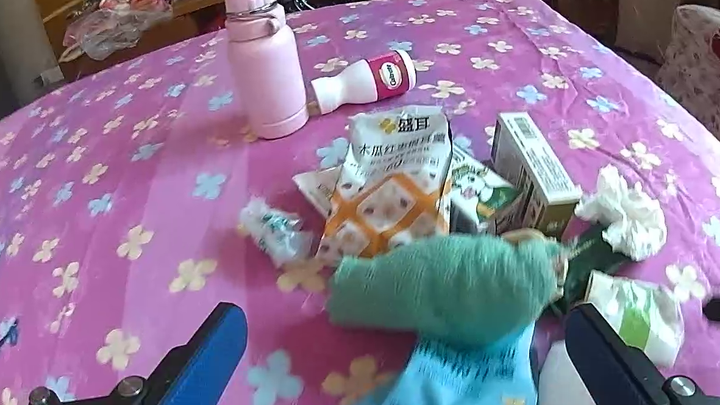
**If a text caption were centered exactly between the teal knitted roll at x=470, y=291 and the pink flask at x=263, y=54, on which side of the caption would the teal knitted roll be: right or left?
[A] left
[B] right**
B

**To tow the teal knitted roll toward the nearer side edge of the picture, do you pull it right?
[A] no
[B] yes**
B

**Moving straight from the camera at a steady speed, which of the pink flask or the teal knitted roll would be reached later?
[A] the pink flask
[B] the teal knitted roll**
A

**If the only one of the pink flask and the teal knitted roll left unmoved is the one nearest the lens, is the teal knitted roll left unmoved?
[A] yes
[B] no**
A

